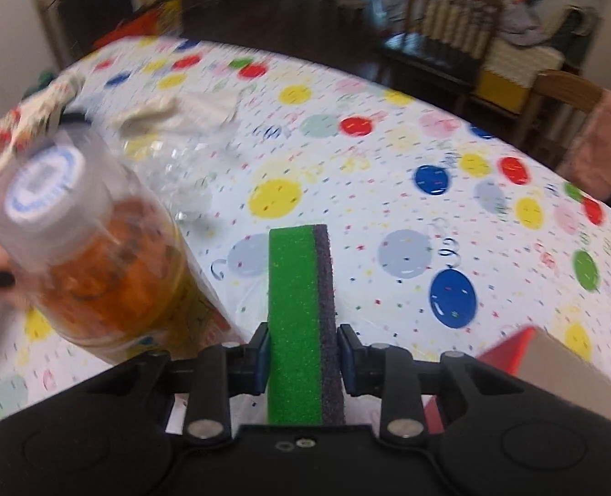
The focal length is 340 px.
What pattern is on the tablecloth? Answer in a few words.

Multicoloured dots on white

Report the depth value at the sponge at [295, 321].

About 13.1 centimetres

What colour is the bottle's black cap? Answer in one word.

White

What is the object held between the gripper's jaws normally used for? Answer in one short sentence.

It is normally used for scrubbing and cleaning dishes or surfaces.

Report the depth value at point [255, 125].

About 36.2 centimetres

What depth does the camera see the white cloth at [177, 115] at?

About 33.7 centimetres

